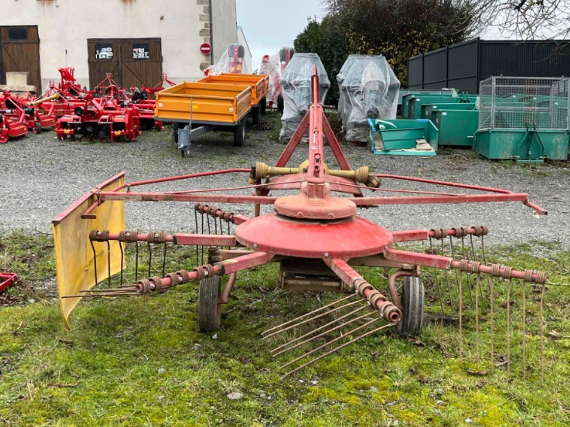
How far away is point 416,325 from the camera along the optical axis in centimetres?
388

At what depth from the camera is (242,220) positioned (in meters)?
4.25

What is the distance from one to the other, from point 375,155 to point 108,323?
8579 mm

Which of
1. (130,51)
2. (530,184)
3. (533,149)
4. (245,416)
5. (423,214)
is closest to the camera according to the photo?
(245,416)

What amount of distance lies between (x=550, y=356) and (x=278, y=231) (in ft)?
5.89

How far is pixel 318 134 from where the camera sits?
421cm

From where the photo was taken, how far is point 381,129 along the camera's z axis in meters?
12.2

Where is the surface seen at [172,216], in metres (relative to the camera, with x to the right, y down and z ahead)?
(-1.27, 0.03, 7.12)

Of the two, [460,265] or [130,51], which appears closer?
[460,265]

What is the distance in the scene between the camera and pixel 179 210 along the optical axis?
7.46 metres

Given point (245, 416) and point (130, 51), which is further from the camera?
point (130, 51)

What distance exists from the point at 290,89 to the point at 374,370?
1037cm

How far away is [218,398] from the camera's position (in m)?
3.15

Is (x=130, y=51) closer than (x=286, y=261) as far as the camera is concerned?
No

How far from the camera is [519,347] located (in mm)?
3790

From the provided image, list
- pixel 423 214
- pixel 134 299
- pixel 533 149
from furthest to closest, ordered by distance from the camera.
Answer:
pixel 533 149
pixel 423 214
pixel 134 299

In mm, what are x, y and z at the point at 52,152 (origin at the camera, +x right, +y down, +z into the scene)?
(-4316, -1142, 11721)

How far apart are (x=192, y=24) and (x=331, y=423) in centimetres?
2115

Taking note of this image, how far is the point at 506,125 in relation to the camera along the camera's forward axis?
11982mm

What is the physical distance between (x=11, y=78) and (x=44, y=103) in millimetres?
4879

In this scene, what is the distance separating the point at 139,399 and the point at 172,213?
4307 mm

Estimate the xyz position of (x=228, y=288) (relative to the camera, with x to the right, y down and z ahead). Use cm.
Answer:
(-34, 46, 389)

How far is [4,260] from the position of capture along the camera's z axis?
535cm
